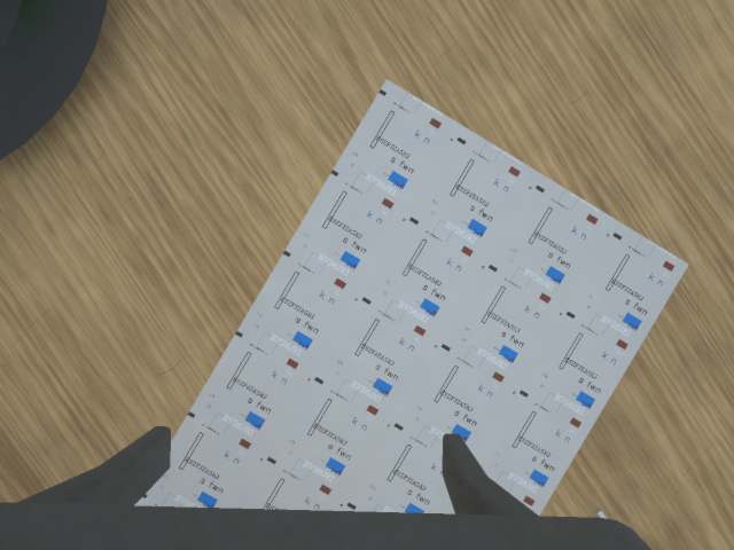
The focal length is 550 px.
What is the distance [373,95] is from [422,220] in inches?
3.06

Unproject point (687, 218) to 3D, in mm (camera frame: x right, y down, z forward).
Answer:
(191, -34, 327)

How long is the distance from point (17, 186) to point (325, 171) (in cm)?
17.4

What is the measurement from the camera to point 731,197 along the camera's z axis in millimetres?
327

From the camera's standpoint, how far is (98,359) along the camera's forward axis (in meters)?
0.315

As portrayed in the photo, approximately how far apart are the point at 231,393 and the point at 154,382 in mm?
44

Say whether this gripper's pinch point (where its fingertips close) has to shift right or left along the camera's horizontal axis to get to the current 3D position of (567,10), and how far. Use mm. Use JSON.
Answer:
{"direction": "right", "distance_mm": 134}

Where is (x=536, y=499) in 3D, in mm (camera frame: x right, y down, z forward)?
(101, 133, 327)

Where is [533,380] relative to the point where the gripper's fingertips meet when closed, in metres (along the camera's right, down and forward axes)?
(0.115, 0.015, 0.175)

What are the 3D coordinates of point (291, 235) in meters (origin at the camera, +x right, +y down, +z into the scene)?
(-0.043, -0.023, 0.318)

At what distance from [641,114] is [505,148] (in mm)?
84

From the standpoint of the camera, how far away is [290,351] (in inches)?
12.56

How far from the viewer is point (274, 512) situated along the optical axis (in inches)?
2.37

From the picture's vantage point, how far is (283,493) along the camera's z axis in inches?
12.64

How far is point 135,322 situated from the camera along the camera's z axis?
0.316 meters

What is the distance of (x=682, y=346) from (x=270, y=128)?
0.905ft

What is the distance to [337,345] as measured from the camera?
320 mm

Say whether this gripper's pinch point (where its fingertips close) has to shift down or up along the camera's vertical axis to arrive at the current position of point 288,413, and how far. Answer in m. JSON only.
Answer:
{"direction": "down", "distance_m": 0.032}

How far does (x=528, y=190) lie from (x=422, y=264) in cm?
7.6

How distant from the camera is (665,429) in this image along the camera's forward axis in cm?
32.9

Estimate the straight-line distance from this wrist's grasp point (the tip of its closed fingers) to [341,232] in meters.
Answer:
0.184

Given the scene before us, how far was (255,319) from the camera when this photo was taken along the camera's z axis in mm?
318
